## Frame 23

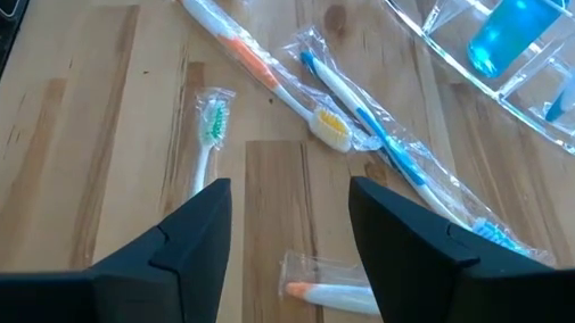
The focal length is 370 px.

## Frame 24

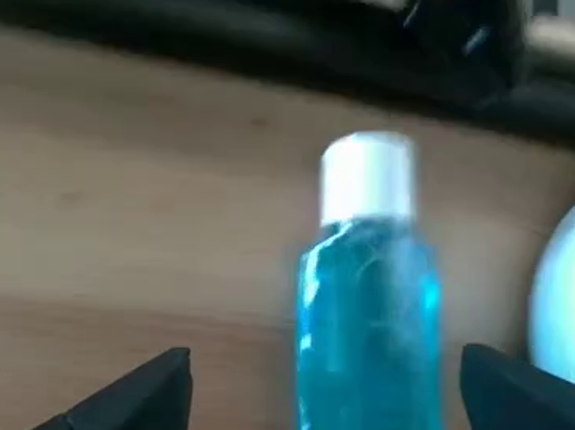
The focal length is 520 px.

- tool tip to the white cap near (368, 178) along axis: 0.5 inches
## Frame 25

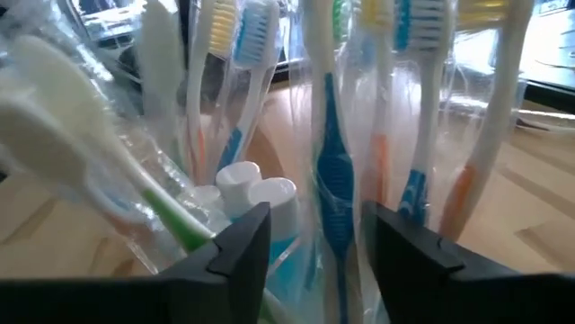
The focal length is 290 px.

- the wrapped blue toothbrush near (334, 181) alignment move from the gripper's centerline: 0.1 inches right, 0.6 inches up
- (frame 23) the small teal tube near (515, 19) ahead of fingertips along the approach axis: 4.9 inches
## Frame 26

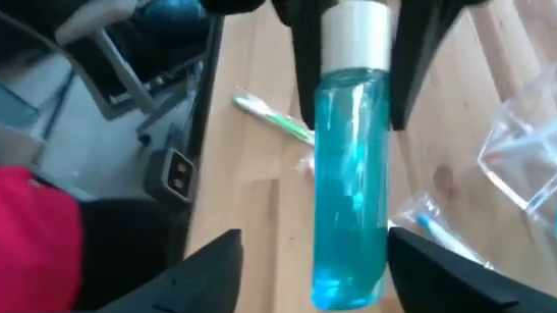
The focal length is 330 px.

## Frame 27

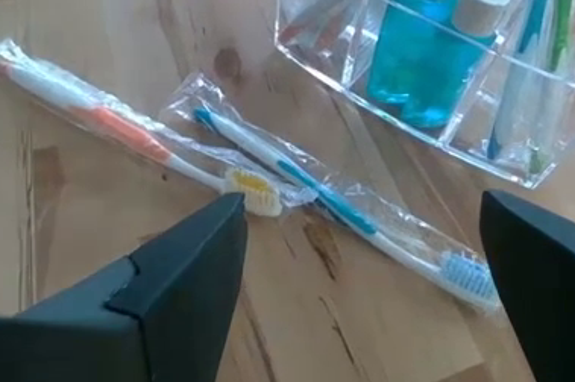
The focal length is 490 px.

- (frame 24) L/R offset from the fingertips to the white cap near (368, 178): 0.3 inches right
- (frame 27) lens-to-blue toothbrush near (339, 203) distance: 9.6 inches
